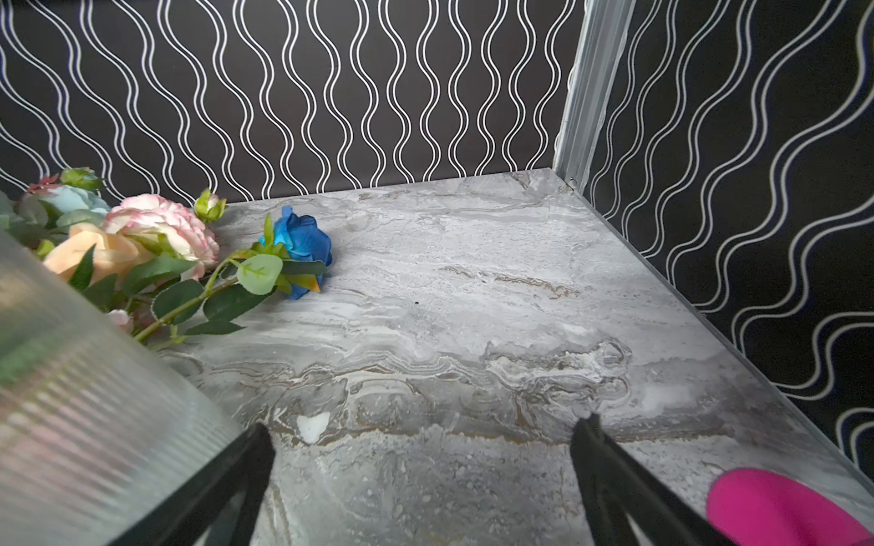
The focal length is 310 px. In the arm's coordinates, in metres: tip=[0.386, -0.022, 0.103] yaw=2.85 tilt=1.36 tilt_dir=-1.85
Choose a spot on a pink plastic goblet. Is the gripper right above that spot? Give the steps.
Pink plastic goblet: pixel (780, 505)
Where the gripper would land: (428, 530)
Offset right in the image ≈ 0.174 m
Offset up in the image ≈ 0.005 m
Image right, in the arm's axes = (cos(yaw), sin(yaw)) = (cos(2.85), sin(2.85)) = (-0.958, 0.287)
Image up, in the arm's axes = (-sin(yaw), cos(yaw)) = (-0.287, -0.958)
Move = offset right · image right + offset up · image up = 0.174 · (-0.958, 0.287) + 0.005 · (-0.287, -0.958) = (-0.168, 0.045) m
New position = tip + move = (0.386, -0.022) + (-0.168, 0.045) = (0.218, 0.023) m
Length of the move = √((-0.168)² + 0.045²) = 0.174 m
Lined up (within 0.02 m)? 0.174 ≥ 0.02, so no
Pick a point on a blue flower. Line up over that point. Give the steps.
Blue flower: pixel (303, 242)
Where the gripper would land: (428, 530)
Offset right in the image ≈ -0.099 m
Offset up in the image ≈ 0.174 m
Image right, in the arm's axes = (cos(yaw), sin(yaw)) = (cos(2.85), sin(2.85)) = (-0.958, 0.287)
Image up, in the arm's axes = (-sin(yaw), cos(yaw)) = (-0.287, -0.958)
Move = offset right · image right + offset up · image up = -0.099 · (-0.958, 0.287) + 0.174 · (-0.287, -0.958) = (0.045, -0.195) m
New position = tip + move = (0.386, -0.022) + (0.045, -0.195) = (0.431, -0.217) m
Length of the move = √(0.045² + (-0.195)²) = 0.200 m
Lined up before the move (within 0.02 m)? 0.200 ≥ 0.02, so no
